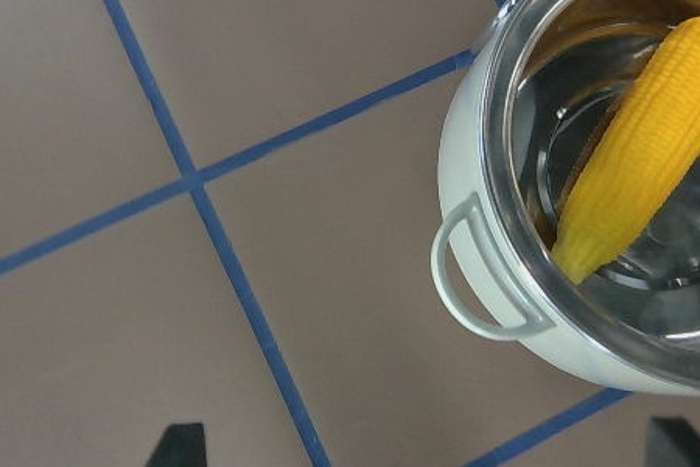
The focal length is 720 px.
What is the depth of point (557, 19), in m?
0.372
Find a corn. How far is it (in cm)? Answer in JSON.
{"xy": [679, 98], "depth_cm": 39.8}
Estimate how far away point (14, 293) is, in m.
0.449
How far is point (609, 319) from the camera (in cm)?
31.8
